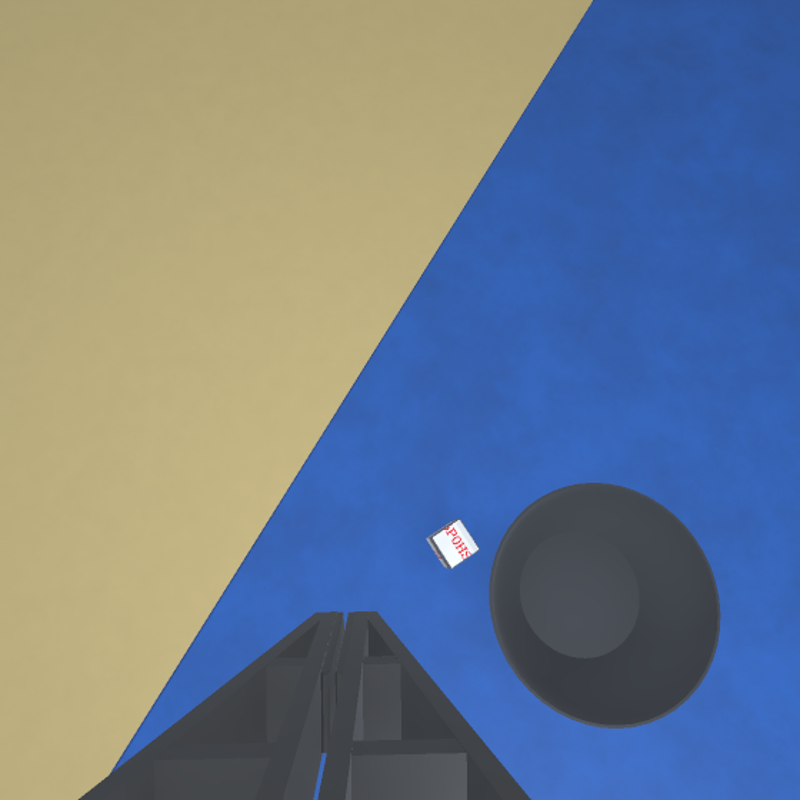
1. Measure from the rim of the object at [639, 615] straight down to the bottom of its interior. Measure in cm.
5.7 centimetres.
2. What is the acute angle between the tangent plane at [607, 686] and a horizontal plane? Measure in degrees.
56 deg.
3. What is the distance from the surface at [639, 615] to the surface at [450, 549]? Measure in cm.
18.3 centimetres.
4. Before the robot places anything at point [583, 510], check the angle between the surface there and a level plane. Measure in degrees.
56 deg.
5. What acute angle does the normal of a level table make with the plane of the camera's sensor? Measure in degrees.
75 deg.
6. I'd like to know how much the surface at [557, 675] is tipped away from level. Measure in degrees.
55 deg.
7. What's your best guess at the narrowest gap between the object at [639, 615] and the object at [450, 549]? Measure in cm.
1.2 centimetres.
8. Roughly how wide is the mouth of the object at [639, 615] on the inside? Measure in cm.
17.1 centimetres.
